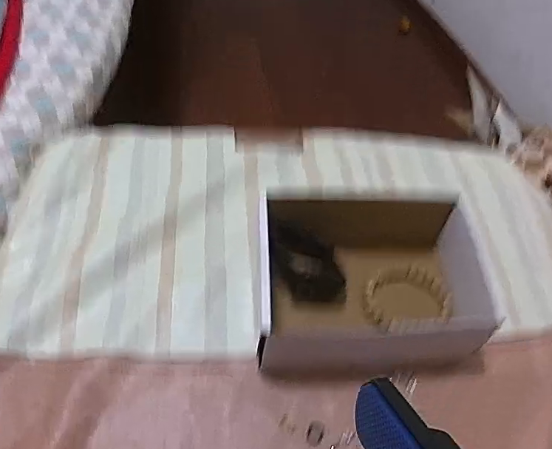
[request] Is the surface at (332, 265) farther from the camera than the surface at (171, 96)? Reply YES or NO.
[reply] NO
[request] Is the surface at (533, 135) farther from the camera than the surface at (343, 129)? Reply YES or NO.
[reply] NO
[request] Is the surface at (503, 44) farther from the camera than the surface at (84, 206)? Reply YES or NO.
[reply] YES
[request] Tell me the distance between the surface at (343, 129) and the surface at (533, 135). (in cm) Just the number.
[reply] 52.9
